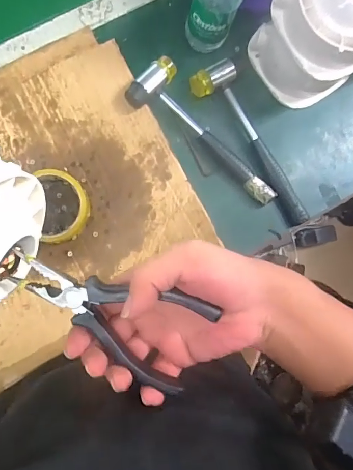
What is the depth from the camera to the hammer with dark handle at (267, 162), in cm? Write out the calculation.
Edges: (212, 65), (291, 227)
Actual span across the line of sight: about 25.8 cm
Span in pixels = sqrt((291 - 212)^2 + (227 - 65)^2) = 180 px
Focal length: about 380 px
Depth = focal length * actual span / span in pixels = 380 * 25.8 / 180 = 54.5 cm
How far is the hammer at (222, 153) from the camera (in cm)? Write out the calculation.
Edges: (152, 61), (265, 205)
Actual span across the line of sight: about 25.8 cm
Span in pixels = sqrt((265 - 152)^2 + (205 - 61)^2) = 183 px
Depth = focal length * actual span / span in pixels = 380 * 25.8 / 183 = 53.6 cm
